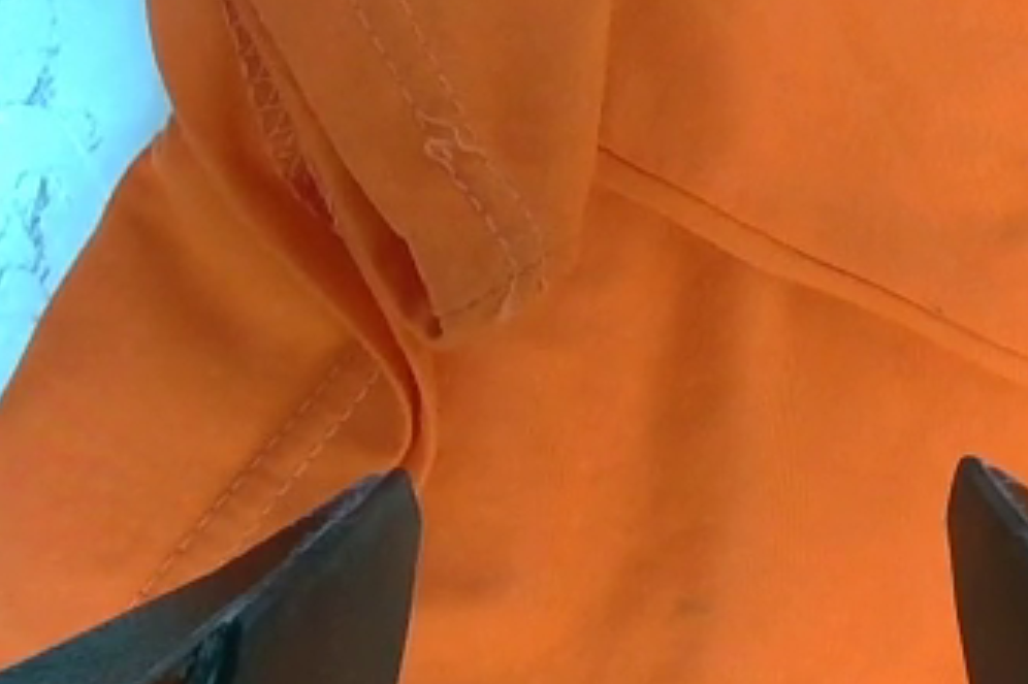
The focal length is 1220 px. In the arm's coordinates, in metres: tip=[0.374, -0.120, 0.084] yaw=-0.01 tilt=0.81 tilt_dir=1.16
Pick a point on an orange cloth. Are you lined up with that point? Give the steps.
Orange cloth: at (766, 69)
Where the gripper would land if it went straight down: (533, 406)
Offset right in the image ≈ 0.041 m
Offset up in the image ≈ 0.057 m
Image right, in the arm's axes = (cos(yaw), sin(yaw)) = (cos(-0.01), sin(-0.01)) = (1.000, -0.010)
Image up, in the arm's axes = (-sin(yaw), cos(yaw)) = (0.010, 1.000)
Move = offset right × image right + offset up × image up = 0.041 × (1.000, -0.010) + 0.057 × (0.010, 1.000) = (0.042, 0.057) m
Target = tip + move = (0.374, -0.120) + (0.042, 0.057) = (0.416, -0.063) m
Length of the move = √(0.042² + 0.057²) = 0.071 m
Lined up (within 0.02 m)? 0.071 ≥ 0.02, so no
